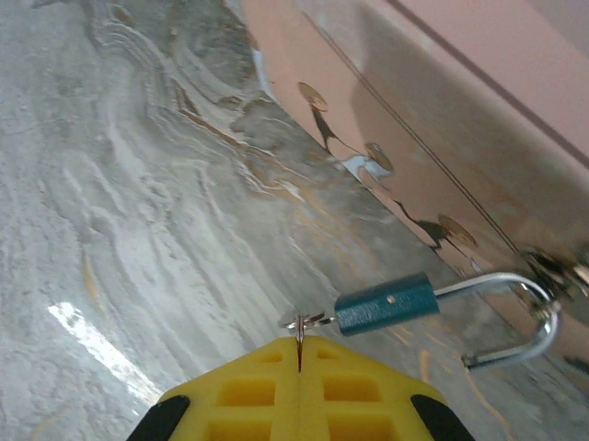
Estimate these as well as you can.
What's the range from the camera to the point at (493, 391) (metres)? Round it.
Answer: 0.13 metres, roughly.
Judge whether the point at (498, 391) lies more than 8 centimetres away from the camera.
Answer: Yes.
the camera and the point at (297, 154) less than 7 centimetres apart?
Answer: No.
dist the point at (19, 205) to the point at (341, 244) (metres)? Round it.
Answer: It's about 0.13 metres.
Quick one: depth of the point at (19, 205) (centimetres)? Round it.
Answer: About 15 centimetres.
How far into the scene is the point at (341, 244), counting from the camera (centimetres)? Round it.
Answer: Somewhere near 14 centimetres.
